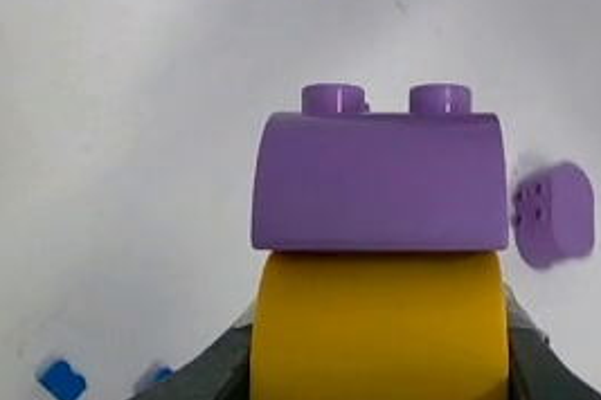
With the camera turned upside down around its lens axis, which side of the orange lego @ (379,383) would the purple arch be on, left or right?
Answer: Left.
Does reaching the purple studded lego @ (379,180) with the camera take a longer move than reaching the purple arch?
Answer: No.
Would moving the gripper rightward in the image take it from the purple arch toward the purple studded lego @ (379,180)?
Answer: No.
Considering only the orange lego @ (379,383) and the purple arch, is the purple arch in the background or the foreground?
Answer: The background.
